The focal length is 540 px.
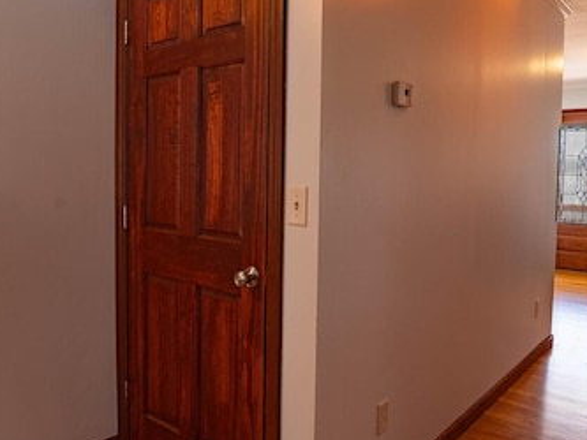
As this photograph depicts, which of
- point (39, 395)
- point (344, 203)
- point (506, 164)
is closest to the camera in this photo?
point (344, 203)

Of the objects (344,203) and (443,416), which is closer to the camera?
(344,203)

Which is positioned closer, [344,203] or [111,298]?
[344,203]

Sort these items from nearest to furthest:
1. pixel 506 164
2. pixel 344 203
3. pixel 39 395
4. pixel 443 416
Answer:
pixel 344 203
pixel 39 395
pixel 443 416
pixel 506 164

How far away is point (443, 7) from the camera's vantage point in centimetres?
222

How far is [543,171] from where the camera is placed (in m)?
3.57

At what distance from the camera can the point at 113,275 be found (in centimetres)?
227

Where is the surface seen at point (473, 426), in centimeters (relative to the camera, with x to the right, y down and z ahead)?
(89, 102, 274)

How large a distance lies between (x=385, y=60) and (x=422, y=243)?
756mm

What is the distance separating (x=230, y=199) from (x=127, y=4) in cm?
97

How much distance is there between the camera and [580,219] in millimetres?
6973

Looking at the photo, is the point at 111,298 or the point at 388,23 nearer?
the point at 388,23

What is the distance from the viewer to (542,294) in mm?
3705

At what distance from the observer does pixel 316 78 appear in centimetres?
158

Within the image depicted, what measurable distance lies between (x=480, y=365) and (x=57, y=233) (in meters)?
2.15

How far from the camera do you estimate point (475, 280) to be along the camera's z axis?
106 inches

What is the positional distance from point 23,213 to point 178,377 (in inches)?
33.7

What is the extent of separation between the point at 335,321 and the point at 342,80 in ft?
2.50

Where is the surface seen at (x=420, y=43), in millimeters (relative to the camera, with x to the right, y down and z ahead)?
(486, -685, 2070)

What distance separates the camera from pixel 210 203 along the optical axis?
6.31 feet

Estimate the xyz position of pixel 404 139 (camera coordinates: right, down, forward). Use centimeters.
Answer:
(41, -30, 202)

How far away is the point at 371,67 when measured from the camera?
5.89 feet

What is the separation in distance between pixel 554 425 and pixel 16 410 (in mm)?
2493
